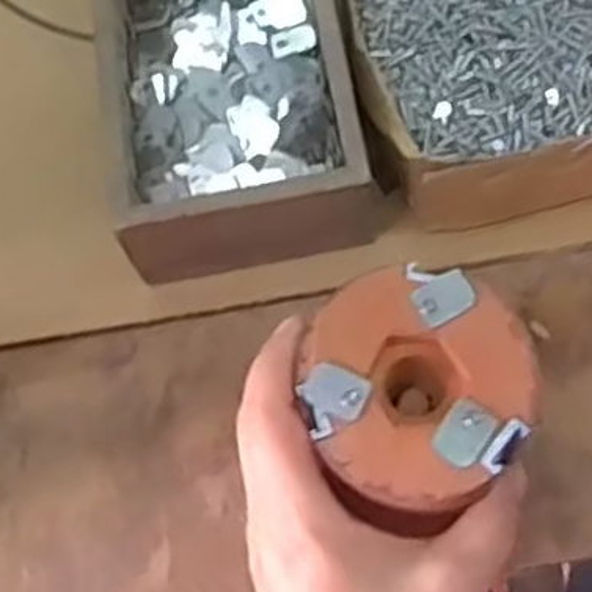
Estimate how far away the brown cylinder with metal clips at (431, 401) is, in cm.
34.9
